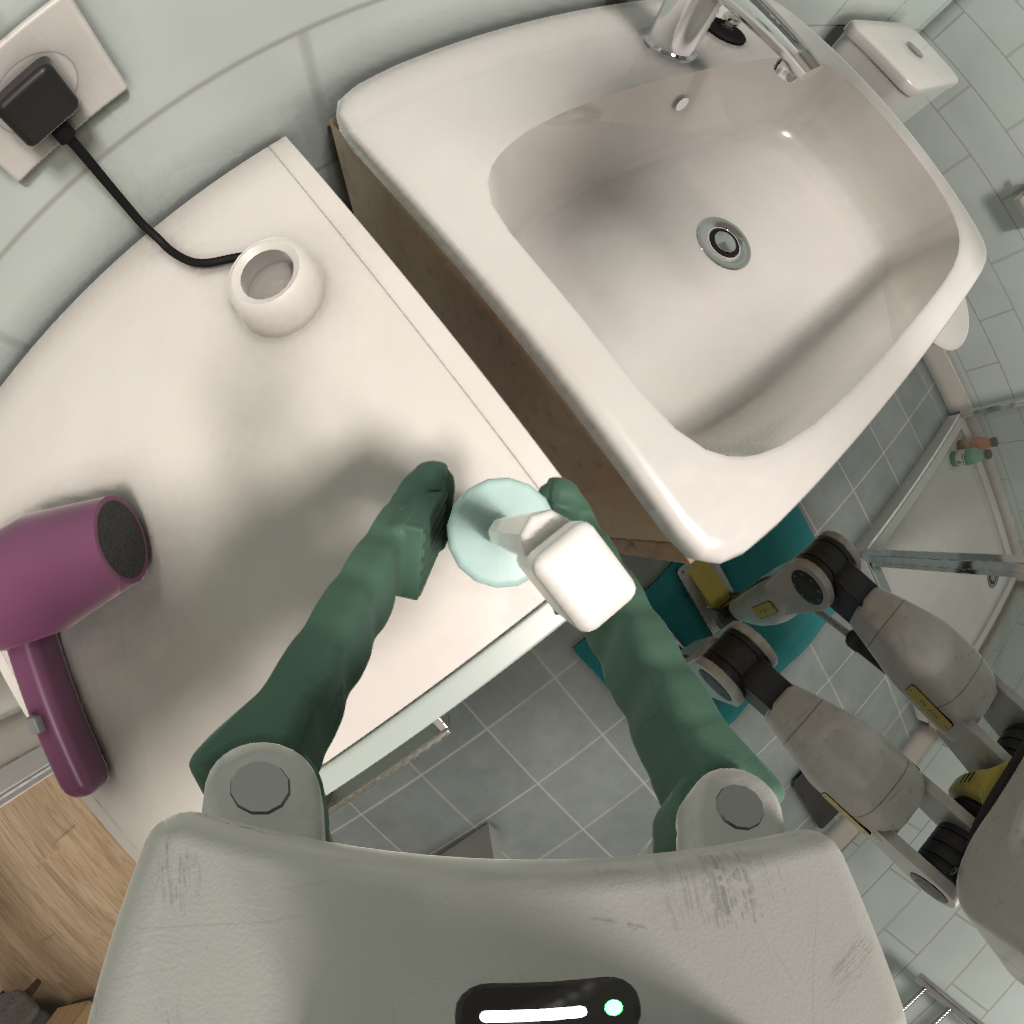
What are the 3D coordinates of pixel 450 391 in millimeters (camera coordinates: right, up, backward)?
(-36, 70, -286)

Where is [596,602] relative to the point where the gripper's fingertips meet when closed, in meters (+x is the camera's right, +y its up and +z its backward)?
(0.018, -0.011, 0.113)

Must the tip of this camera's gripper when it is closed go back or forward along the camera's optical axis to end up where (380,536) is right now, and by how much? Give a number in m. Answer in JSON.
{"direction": "back", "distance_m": 0.045}

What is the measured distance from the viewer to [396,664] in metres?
0.278

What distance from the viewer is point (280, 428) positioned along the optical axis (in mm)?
273

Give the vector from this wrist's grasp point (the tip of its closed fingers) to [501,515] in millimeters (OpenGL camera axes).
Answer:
(5, -1, 48)

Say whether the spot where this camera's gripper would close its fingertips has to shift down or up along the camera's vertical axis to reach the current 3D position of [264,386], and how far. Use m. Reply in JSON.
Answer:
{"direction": "up", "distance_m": 0.076}

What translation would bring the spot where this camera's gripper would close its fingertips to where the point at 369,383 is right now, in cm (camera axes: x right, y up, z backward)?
(-7.6, 7.6, -10.4)

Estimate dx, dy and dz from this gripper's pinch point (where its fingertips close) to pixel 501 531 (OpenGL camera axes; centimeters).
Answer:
(0.5, -0.3, 8.3)

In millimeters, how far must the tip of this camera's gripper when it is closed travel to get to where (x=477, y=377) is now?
138

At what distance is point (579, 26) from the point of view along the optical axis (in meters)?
0.288

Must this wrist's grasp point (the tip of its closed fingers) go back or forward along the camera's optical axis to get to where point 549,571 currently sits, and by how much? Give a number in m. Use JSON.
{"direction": "back", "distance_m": 0.114}

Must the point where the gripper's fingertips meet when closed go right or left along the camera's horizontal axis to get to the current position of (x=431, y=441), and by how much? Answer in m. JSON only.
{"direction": "left", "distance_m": 0.039}

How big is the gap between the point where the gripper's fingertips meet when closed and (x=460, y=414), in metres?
0.126

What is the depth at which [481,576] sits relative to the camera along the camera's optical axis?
12.7 cm

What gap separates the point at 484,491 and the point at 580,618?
0.228 feet

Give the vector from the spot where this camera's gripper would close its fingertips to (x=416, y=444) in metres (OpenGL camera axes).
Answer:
(-0.048, 0.039, -0.107)

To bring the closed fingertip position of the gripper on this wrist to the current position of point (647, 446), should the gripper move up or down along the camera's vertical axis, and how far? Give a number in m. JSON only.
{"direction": "up", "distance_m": 0.038}

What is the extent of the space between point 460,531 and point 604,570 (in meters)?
0.068
